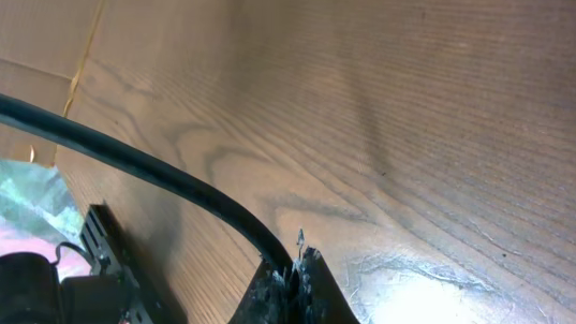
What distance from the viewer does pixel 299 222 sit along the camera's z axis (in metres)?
0.285

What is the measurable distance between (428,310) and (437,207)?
0.201ft

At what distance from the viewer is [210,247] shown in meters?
0.359

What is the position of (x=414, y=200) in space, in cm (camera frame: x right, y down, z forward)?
(8.1, 2.4, 22.4)

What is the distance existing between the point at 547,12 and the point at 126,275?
0.462m

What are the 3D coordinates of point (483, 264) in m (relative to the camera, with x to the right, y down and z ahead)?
(0.108, 0.057, 0.192)

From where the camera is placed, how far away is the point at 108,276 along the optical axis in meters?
0.408

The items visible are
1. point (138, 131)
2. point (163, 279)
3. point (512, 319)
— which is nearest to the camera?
point (512, 319)

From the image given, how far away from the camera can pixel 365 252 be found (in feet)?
0.792

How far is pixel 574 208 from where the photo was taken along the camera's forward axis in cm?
17.0

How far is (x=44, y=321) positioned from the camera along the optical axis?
0.326 metres

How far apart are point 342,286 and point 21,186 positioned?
863 millimetres

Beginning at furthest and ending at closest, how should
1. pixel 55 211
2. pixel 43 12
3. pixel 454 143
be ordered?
pixel 55 211 > pixel 43 12 > pixel 454 143

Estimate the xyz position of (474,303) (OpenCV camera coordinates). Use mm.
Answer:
(103, 78, 192)

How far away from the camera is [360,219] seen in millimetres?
248

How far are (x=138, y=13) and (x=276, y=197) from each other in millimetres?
484

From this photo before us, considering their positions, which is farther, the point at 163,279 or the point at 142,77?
the point at 142,77

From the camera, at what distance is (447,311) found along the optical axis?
7.90 inches

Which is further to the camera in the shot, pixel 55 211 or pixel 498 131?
pixel 55 211

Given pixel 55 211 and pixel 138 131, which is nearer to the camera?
pixel 138 131

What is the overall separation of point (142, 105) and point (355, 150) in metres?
0.392

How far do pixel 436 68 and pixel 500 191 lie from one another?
0.289 ft

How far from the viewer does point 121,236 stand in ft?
1.631
